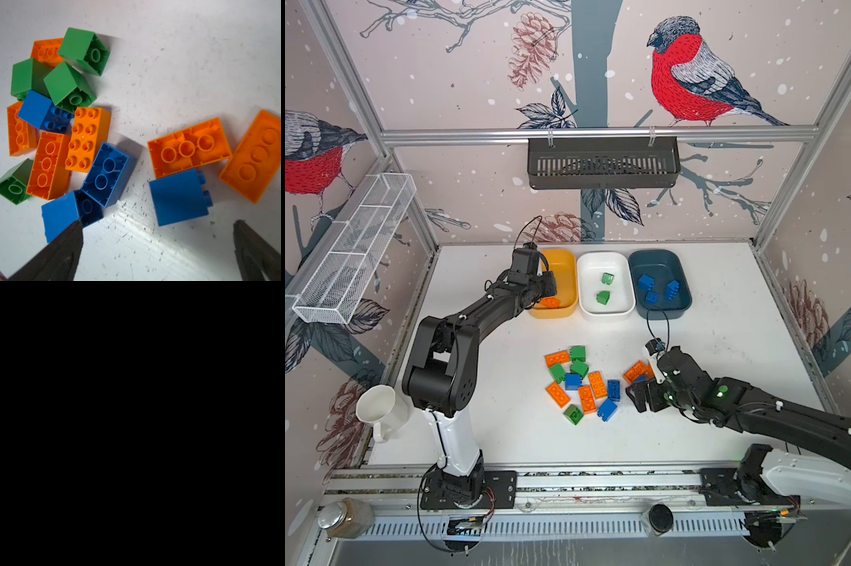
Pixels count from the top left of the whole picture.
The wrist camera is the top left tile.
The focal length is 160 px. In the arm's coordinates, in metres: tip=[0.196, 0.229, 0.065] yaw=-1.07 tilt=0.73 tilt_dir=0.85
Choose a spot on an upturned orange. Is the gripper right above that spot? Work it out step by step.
Upturned orange: at (189, 145)
Going straight down, the gripper lands at: (166, 217)
Offset right in the picture ≈ 0.017 m
Offset up in the picture ≈ 0.052 m
Picture right, in the arm's axes = (cos(yaw), sin(yaw)) = (cos(-1.07), sin(-1.07)) = (0.480, -0.877)
Picture up, in the arm's axes = (-sin(yaw), cos(yaw)) = (0.877, 0.480)
Move = offset right × picture right + offset up × picture up = 0.017 × (0.480, -0.877) + 0.052 × (0.877, 0.480) = (0.054, 0.010) m
Target = tip + move = (0.196, 0.229) + (0.054, 0.010) = (0.250, 0.239) m
Length of the move = √(0.054² + 0.010²) = 0.055 m
Lined up (within 0.02 m)? 0.055 ≥ 0.02, so no
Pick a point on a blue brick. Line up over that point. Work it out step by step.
Blue brick: at (177, 197)
Going straight down, the gripper lands at: (166, 217)
Offset right in the picture ≈ 0.009 m
Offset up in the picture ≈ 0.014 m
Picture right, in the arm's axes = (cos(yaw), sin(yaw)) = (cos(-1.07), sin(-1.07)) = (0.480, -0.877)
Picture up, in the arm's axes = (-sin(yaw), cos(yaw)) = (0.877, 0.480)
Move = offset right × picture right + offset up × picture up = 0.009 × (0.480, -0.877) + 0.014 × (0.877, 0.480) = (0.017, -0.001) m
Target = tip + move = (0.196, 0.229) + (0.017, -0.001) = (0.213, 0.228) m
Length of the move = √(0.017² + (-0.001)²) = 0.017 m
Already lined up (within 0.02 m)? 0.017 < 0.02, so yes
